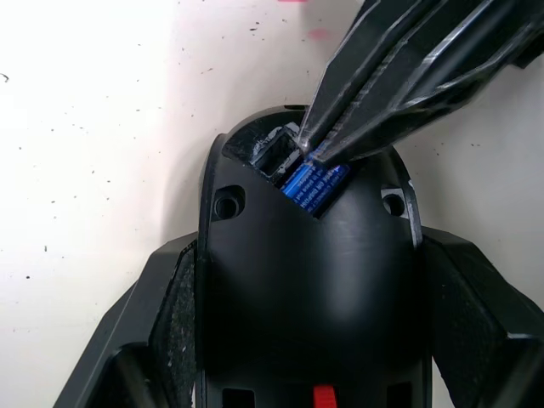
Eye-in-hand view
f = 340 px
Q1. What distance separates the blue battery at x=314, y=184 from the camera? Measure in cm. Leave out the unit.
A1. 8

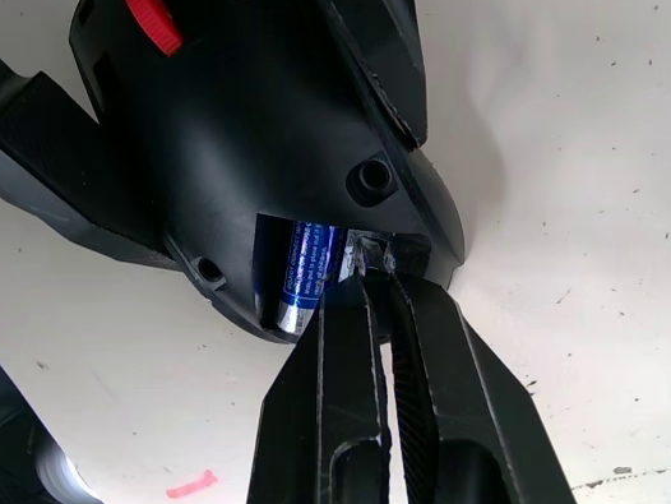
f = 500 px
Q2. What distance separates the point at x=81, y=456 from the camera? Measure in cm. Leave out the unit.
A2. 18

